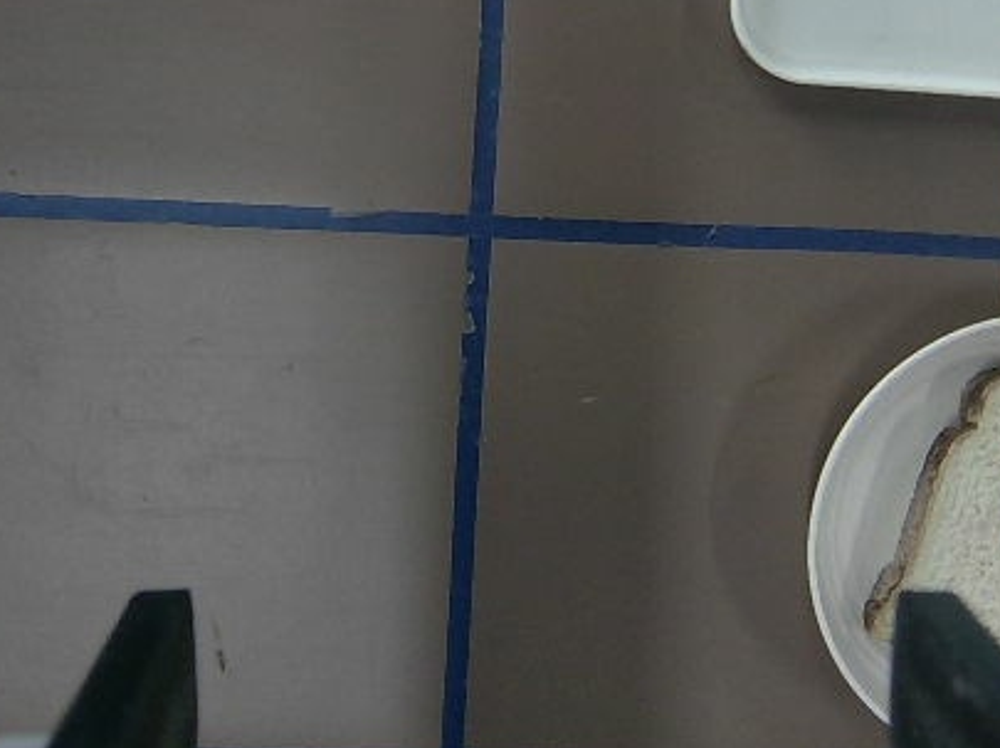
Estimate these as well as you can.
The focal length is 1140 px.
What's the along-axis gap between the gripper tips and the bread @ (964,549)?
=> 12.6 inches from the fingertips.
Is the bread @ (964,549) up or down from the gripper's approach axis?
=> Shift down.
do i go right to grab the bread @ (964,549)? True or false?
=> true
